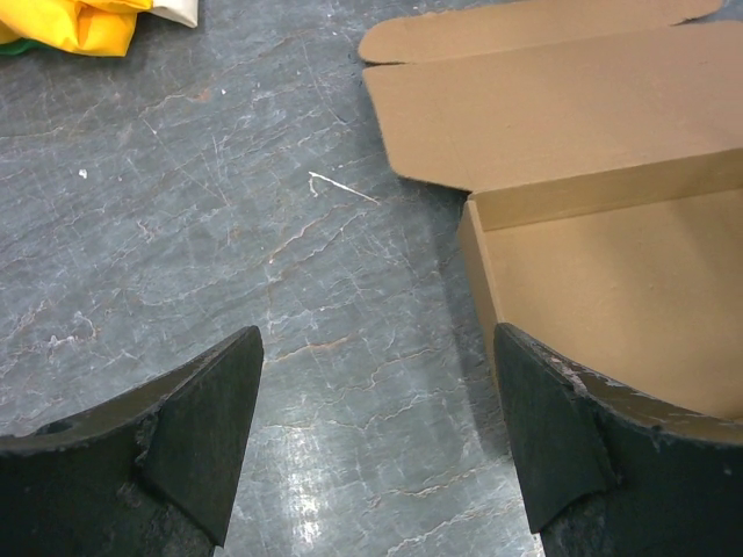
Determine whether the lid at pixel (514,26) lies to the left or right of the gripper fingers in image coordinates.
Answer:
right
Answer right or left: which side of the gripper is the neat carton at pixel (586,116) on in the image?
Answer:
right
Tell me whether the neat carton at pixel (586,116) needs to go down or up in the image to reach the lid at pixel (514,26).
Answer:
up
